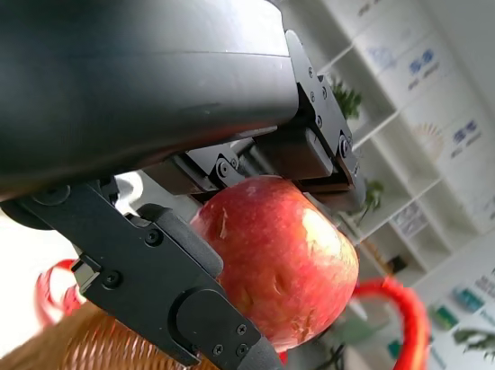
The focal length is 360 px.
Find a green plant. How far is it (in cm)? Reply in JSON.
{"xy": [348, 99], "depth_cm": 363.1}
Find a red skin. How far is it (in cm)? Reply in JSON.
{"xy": [289, 277], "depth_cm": 12.5}
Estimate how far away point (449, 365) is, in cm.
282.3
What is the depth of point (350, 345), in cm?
325.6
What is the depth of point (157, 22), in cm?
6.3
